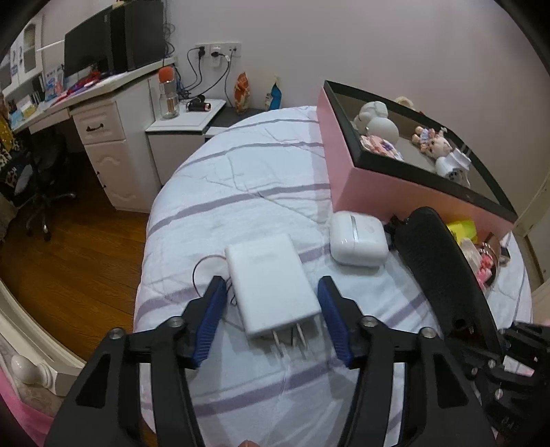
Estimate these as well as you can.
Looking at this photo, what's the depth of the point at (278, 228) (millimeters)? Seen from the camera, the point at (278, 228) lies at a depth of 148 millimeters.
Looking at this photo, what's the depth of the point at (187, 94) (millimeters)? Seen from the camera, the point at (187, 94) lies at a depth of 970 millimeters.
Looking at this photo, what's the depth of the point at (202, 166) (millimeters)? Seen from the camera, the point at (202, 166) lies at a depth of 185 millimeters.
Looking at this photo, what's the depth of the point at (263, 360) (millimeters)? Seen from the camera, the point at (263, 360) lies at a depth of 93 millimeters.
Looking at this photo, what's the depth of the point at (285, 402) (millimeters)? Seen from the camera, the point at (285, 402) lies at a depth of 79 millimeters.
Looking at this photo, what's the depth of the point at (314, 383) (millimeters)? Seen from the camera, the point at (314, 383) lies at a depth of 87 millimeters.
